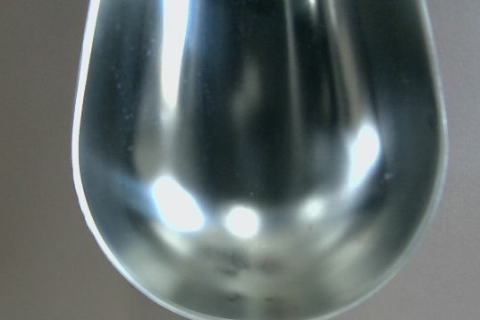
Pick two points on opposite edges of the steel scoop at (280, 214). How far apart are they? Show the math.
Actual size ≈ 14.7 cm
Edge pixels: (84, 214), (433, 214)
Apparent size = 433 - 84 = 349 px
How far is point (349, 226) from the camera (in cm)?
15.6
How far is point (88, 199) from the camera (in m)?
0.148
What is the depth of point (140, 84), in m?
0.147
